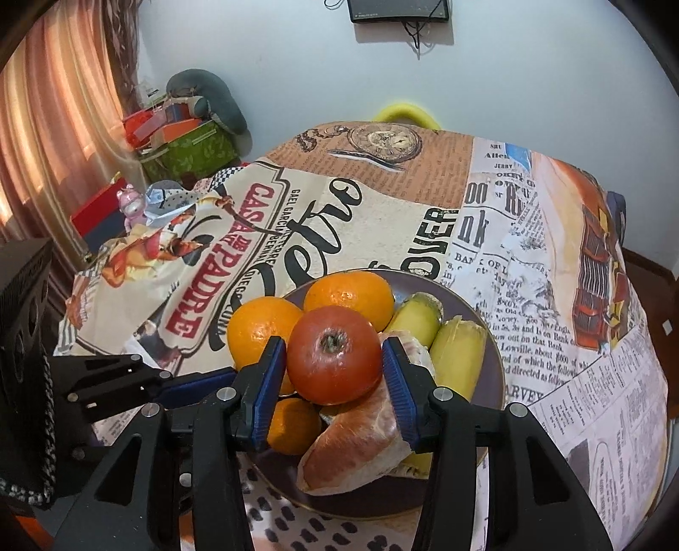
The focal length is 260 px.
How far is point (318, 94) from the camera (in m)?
1.039
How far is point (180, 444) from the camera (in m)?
0.060
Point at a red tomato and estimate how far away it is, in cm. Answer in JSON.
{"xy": [333, 345], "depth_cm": 10.8}
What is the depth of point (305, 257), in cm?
27.9
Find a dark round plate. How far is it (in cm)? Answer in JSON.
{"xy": [390, 496], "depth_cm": 11.2}
